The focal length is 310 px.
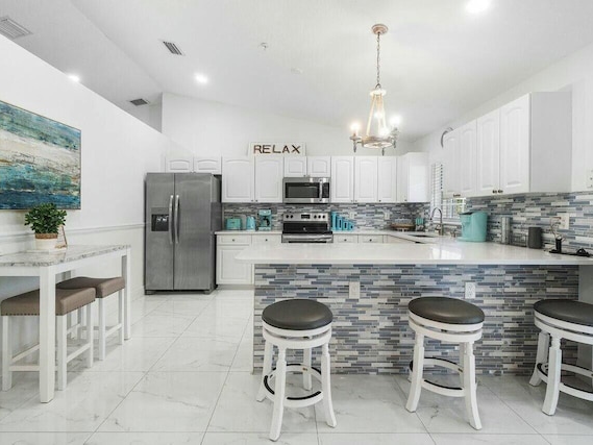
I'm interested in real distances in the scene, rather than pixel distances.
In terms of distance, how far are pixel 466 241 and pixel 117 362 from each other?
11.5ft

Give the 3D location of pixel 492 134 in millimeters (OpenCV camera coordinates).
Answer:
(1751, -781, 2781)

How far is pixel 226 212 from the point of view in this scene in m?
5.49

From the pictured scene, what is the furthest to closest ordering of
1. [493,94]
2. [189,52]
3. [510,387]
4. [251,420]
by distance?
[189,52] > [493,94] > [510,387] > [251,420]

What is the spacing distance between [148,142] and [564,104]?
190 inches

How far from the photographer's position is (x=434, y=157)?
4601mm

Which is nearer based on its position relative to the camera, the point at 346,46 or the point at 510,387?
the point at 510,387

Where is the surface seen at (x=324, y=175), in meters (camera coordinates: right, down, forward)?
(0.46, -0.77, 5.15)

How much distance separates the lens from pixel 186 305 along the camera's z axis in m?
4.09

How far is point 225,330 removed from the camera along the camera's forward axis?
3224 mm

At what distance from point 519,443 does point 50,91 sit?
13.7 feet

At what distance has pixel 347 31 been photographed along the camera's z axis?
2690mm

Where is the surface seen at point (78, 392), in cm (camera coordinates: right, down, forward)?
(-146, 114, 211)

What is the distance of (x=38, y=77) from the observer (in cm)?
260

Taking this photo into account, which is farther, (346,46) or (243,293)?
(243,293)

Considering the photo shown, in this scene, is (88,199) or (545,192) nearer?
(545,192)

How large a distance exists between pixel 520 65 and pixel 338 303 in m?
2.54

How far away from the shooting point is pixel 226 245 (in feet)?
15.9

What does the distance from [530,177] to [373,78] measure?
6.28 feet

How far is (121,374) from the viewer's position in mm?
2350

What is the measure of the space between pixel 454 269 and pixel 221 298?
10.4ft

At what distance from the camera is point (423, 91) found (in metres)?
3.50

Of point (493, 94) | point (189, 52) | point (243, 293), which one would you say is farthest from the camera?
point (243, 293)
